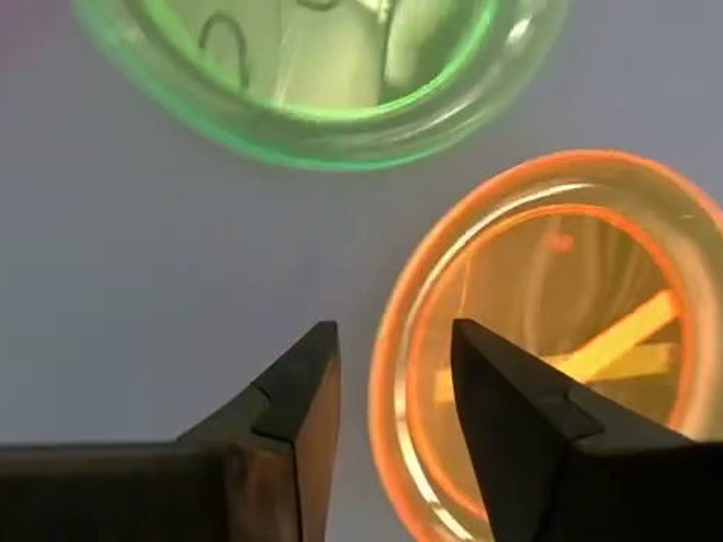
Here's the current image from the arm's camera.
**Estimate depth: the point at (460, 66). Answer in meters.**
0.165

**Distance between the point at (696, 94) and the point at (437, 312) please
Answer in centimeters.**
13.8

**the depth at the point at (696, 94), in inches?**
7.8

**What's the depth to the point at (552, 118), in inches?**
7.0

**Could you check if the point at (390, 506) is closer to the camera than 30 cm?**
yes

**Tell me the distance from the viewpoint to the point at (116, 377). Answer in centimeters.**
13.9

